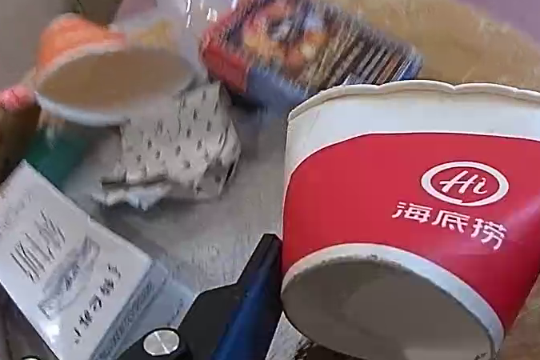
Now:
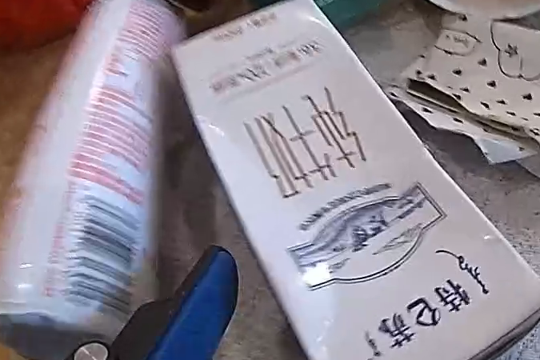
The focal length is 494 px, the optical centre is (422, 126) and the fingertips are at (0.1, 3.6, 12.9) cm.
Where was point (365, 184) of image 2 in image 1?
[66, 253]
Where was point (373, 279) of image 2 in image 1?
[74, 300]
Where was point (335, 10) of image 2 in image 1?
[56, 161]
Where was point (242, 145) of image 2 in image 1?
[11, 265]
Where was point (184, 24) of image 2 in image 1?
out of view
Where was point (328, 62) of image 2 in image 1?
[38, 198]
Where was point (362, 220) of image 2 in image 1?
[68, 272]
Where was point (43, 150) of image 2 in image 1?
out of view
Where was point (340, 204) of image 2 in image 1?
[57, 270]
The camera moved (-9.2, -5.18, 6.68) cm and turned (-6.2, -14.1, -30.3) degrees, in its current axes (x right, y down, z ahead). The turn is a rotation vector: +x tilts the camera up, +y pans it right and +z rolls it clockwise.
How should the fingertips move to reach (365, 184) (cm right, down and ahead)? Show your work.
Match in image 1: (66, 253)
Lens distortion: too large to triangulate
Depth by eye ≈ 12.6 cm
Right of the camera = (x − centre x) × depth ÷ focal length = (365 − 422) × 12.6 ÷ 494 = -1.5 cm
Down from the camera = (y − centre y) × depth ÷ focal length = (184 − 126) × 12.6 ÷ 494 = 1.5 cm
From the fingertips = (right, down, depth) − fingertips = (-1.5, 1.5, 12.6) − (0.1, 3.6, 12.9) = (-1.6, -2.1, -0.3) cm
Between the fingers? no
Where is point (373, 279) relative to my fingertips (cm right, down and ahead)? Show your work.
Match in image 1: (74, 300)
Lens distortion: significant, but it mostly cancels in the depth
Corrected for the turn = (74, 300) rotated by (6.2, 14.1, 30.3) degrees = (211, 85)
Shift in y = 85 − 279 = -194 px
Pixels from centre = 85 − 126 = -41 px
Depth = (focal length × move down − pixels from centre × move ahead) ÷ shift = (494 × (-5.18) − (-41) × 6.68) ÷ (-194) = (-2558.92 − (-273.88)) ÷ (-194) = -2285.04 ÷ (-194) = 11.8 cm
Right of the camera = (x − centre x) × depth ÷ focal length = (373 − 422) × 11.8 ÷ 494 = -1.2 cm
Down from the camera = (y − centre y) × depth ÷ focal length = (279 − 126) × 11.8 ÷ 494 = 3.7 cm
From the fingertips = (right, down, depth) − fingertips = (-1.2, 3.7, 11.8) − (0.1, 3.6, 12.9) = (-1.3, 0.1, -1.1) cm
Between the fingers? yes
